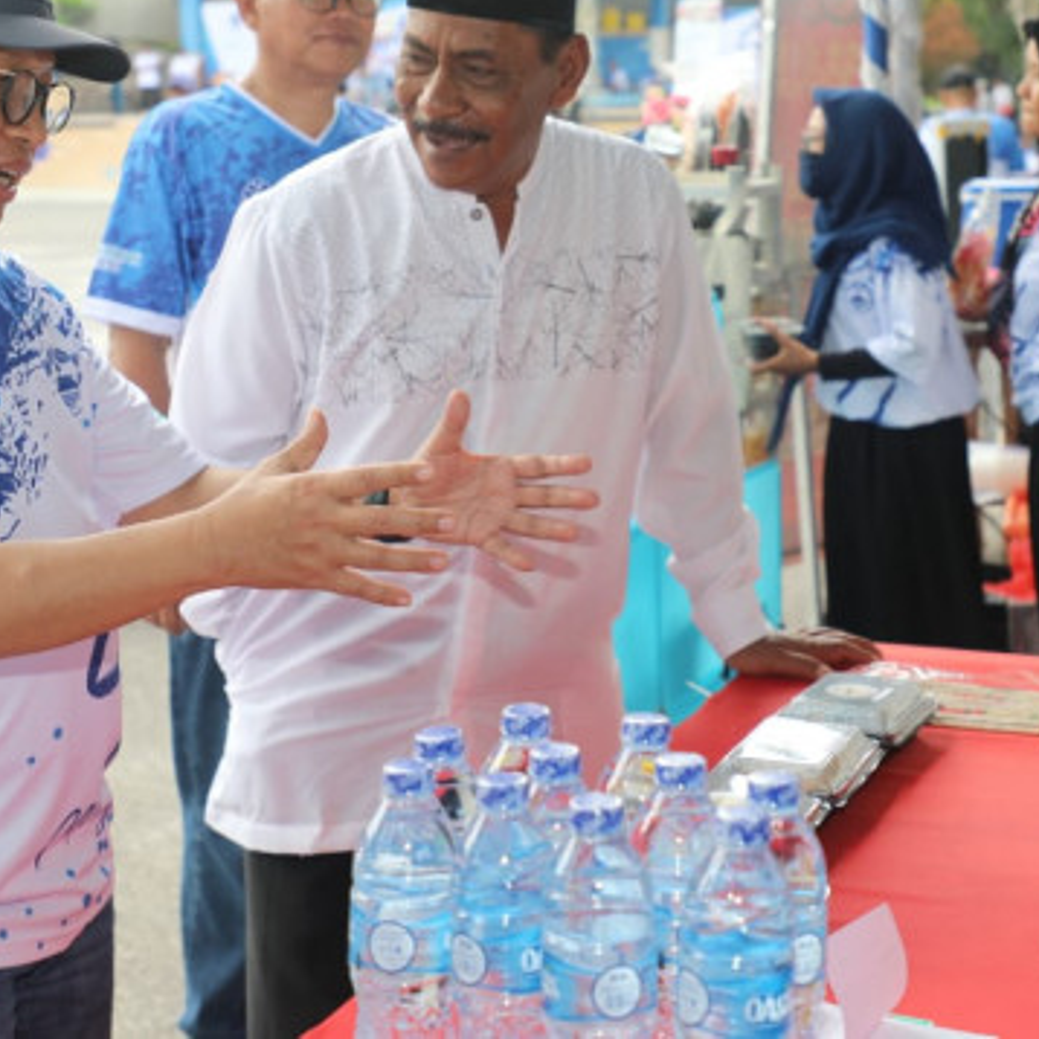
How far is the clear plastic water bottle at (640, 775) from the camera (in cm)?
152.8
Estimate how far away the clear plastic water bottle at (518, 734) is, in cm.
148.2
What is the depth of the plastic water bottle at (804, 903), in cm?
134.3
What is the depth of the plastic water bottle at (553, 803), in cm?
134.2
